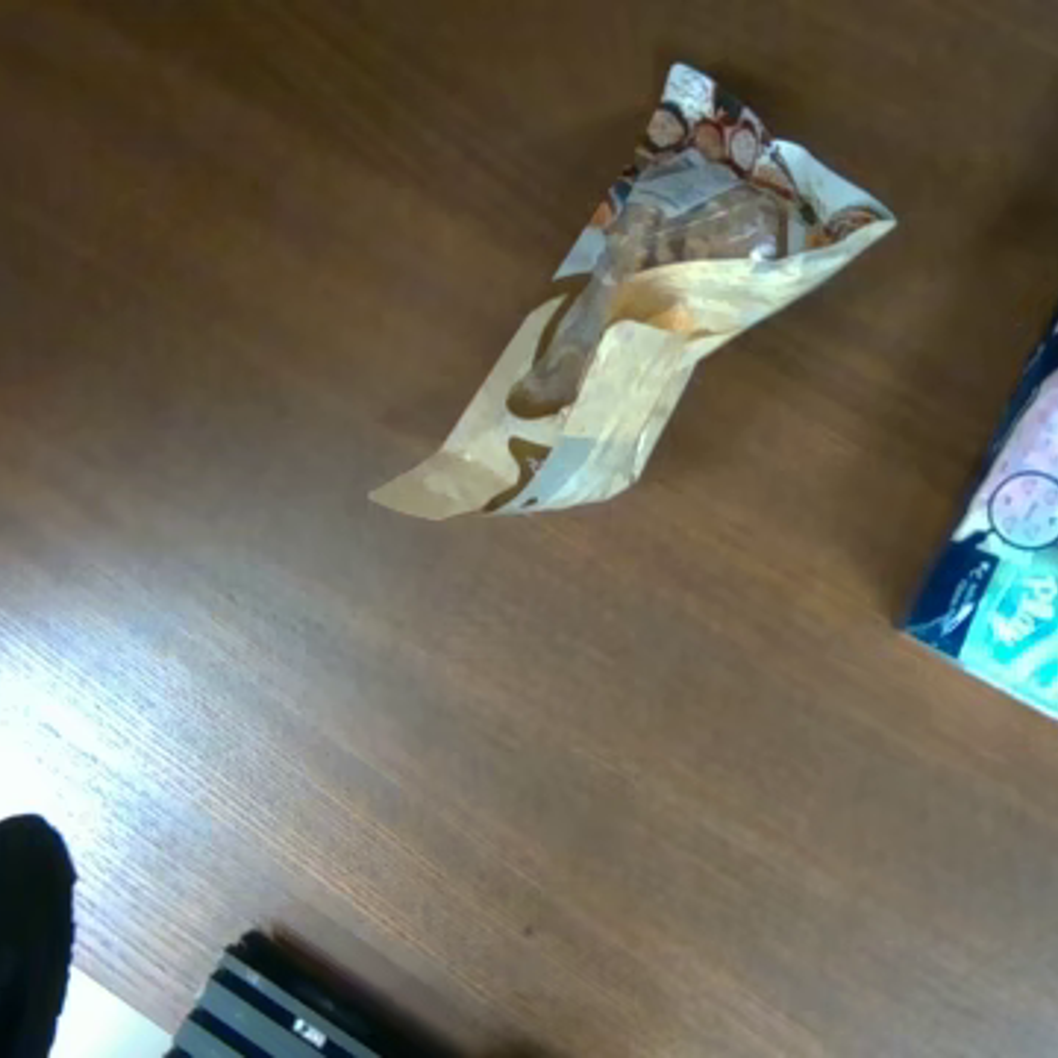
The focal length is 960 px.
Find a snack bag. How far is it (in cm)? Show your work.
Pixel: (730, 221)
Opposite edges: (527, 510), (785, 142)
Apparent span = sqrt((785 - 527)**2 + (510 - 142)**2) = 449 px
Actual span ~ 16.6 cm
Depth = focal length * actual span / apparent span = 960 * 16.6 / 449 = 35.5 cm
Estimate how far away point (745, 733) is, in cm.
39.3
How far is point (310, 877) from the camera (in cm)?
41.3
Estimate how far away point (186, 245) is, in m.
0.435
